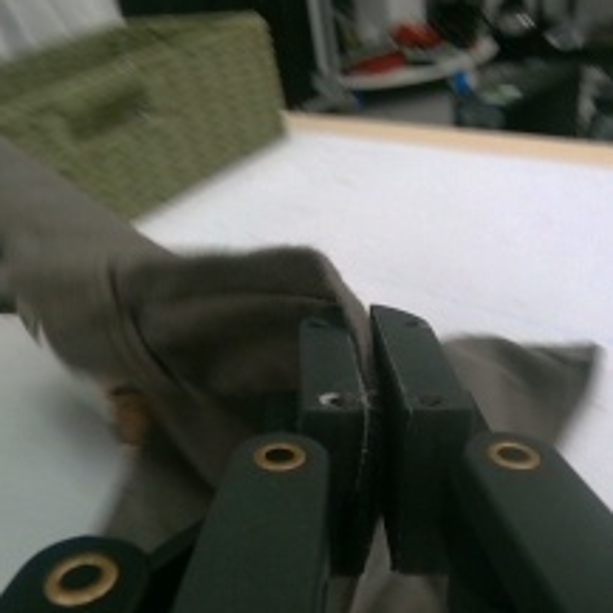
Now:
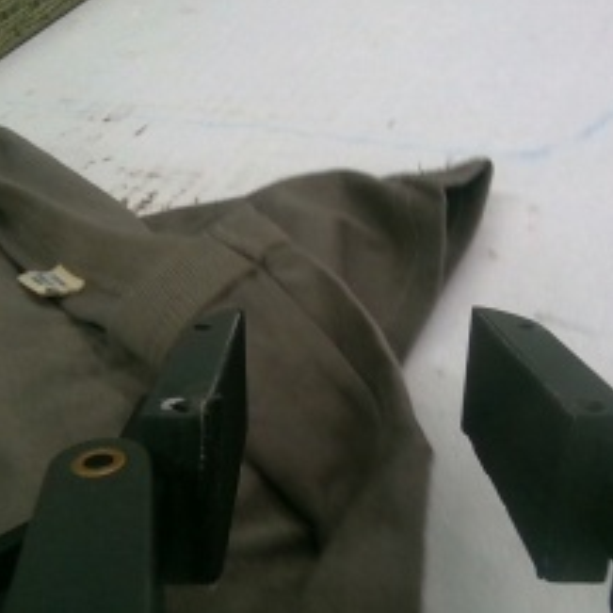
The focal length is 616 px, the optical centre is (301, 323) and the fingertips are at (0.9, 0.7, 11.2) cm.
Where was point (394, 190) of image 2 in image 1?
[532, 354]
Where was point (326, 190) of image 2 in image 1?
[486, 349]
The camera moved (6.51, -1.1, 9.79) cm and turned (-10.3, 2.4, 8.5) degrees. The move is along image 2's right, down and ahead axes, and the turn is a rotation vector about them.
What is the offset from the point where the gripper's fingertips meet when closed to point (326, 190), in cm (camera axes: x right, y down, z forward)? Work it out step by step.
Same point in image 1: (486, 349)
Lens distortion: small
Corrected for the turn = (486, 349) rotated by (10.3, -2.4, -8.5) degrees = (454, 213)
Shift in x = 454 - 326 = 128 px
Pixels from centre = 454 - 301 = 153 px
Depth = (focal length * move right - pixels from centre * move ahead) / shift = (616 * 6.51 - 153 * 9.79) / 128 = (4010.16 - 1497.87) / 128 = 2512.29 / 128 = 19.6 cm
Right of the camera = (x - centre x) * depth / focal length = (326 - 301) * 19.6 / 616 = 0.8 cm
Down from the camera = (y - centre y) * depth / focal length = (190 - 323) * 19.6 / 616 = -4.2 cm
From the fingertips = (right, down, depth) - fingertips = (0.8, -4.2, 19.6) - (0.9, 0.7, 11.2) = (-0.1, -4.9, 8.4) cm
Would the fingertips close on that exact spot? no
